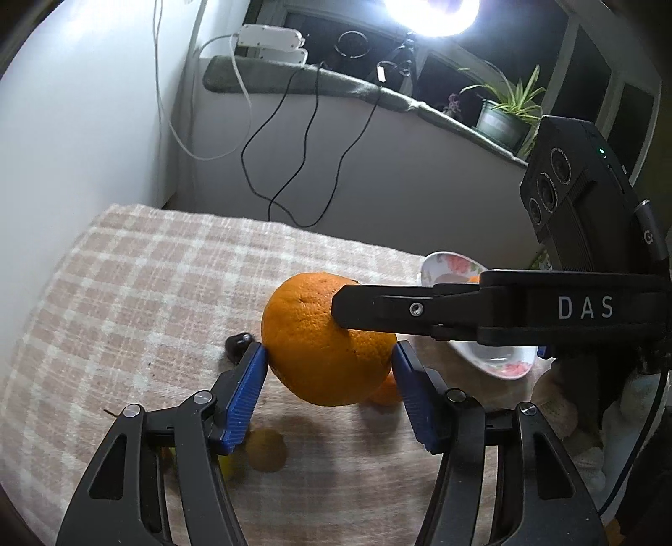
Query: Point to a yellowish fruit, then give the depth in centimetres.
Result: column 229, row 466, 11.7 cm
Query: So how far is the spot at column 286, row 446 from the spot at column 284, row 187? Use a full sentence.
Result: As the crow flies, the spot at column 286, row 446 to the spot at column 284, row 187 is 48.7 cm.
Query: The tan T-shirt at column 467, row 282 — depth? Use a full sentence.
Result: This image doesn't seem to have a tan T-shirt in it.
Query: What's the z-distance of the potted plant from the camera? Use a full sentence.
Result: The picture puts the potted plant at a depth of 45.6 cm.
